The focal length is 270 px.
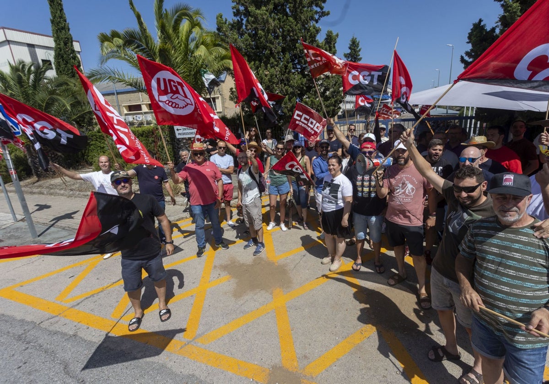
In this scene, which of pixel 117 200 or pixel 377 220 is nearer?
pixel 117 200

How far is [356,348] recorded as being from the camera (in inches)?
117

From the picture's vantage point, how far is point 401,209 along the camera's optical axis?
349cm

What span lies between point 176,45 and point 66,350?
10958 millimetres

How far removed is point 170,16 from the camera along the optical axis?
35.1 feet

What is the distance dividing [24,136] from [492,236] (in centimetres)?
1673

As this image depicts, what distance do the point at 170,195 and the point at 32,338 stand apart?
9.83ft

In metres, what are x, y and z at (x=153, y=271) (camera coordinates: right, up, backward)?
(-1.53, -1.01, -3.46)

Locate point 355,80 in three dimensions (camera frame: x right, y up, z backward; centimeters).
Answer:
(173, 238, -582)

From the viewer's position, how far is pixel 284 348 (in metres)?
3.05

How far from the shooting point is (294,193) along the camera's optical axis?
255 inches

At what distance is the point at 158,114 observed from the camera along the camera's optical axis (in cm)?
464

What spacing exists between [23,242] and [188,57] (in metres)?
8.73

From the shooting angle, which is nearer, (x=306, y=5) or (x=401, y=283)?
(x=401, y=283)

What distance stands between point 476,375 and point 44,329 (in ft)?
16.5

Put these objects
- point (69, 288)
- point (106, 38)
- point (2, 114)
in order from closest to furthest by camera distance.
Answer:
1. point (69, 288)
2. point (2, 114)
3. point (106, 38)

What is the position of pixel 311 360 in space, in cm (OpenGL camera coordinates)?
(39, -179, -289)

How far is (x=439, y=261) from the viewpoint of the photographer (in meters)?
2.53

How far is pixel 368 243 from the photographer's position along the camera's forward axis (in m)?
5.38

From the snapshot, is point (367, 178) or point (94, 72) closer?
point (367, 178)

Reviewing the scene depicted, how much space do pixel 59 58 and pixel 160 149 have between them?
1100 centimetres

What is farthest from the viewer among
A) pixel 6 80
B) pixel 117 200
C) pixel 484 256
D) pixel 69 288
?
pixel 6 80

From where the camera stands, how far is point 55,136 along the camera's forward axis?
5.13m
